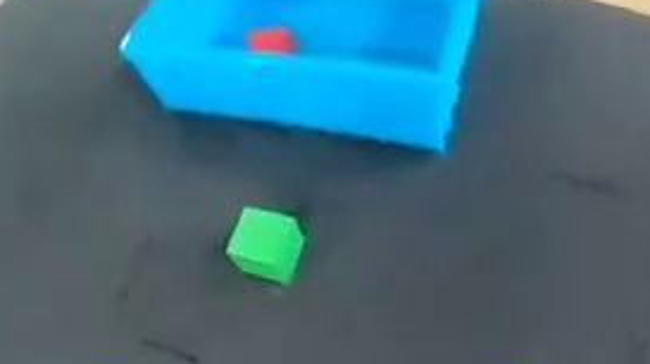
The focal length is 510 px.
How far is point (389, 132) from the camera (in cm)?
30.8
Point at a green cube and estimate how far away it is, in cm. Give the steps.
Position in the image: (265, 248)
Edge pixels: (257, 274), (275, 213)
Span in the image = sqrt((275 - 257)^2 + (274 - 213)^2) = 64 px
Physical span ≈ 3.5 cm
Depth = focal length * physical span / span in the image = 510 * 3.5 / 64 = 27.9 cm
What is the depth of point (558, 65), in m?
0.324
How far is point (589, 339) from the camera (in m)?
0.239
